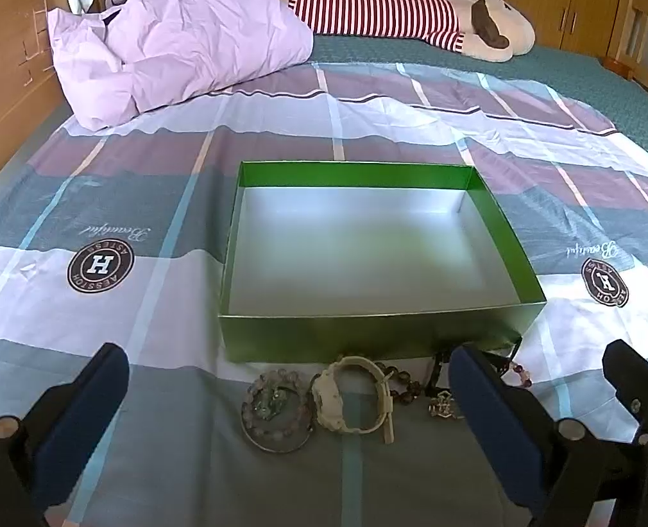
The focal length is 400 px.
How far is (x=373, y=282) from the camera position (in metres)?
0.401

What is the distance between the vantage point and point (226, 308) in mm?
301

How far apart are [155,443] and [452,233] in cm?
38.8

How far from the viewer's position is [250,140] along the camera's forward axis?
0.575 metres

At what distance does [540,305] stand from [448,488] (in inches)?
6.66

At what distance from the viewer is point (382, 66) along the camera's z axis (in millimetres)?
808

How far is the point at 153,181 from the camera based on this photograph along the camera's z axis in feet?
1.618

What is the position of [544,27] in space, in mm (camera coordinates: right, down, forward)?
(927, -920, 1207)

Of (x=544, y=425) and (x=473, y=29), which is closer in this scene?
(x=544, y=425)

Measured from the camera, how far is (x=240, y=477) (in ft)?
0.860

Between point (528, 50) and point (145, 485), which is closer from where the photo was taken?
point (145, 485)

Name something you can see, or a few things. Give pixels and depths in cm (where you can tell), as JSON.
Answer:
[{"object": "grey-green bead bracelet", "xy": [278, 418]}, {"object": "bed", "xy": [172, 520], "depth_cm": 23.0}, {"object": "green box", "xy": [380, 335], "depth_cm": 30.8}, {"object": "cream watch", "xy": [351, 401], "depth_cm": 31.5}]

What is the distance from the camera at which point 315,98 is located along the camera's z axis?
2.259ft

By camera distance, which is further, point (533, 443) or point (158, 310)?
point (158, 310)

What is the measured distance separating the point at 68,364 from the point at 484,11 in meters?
1.284

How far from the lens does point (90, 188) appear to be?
47.5cm

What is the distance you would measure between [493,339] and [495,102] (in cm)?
62.5

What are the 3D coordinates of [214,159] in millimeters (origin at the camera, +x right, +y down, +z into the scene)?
(-155, -148, 533)
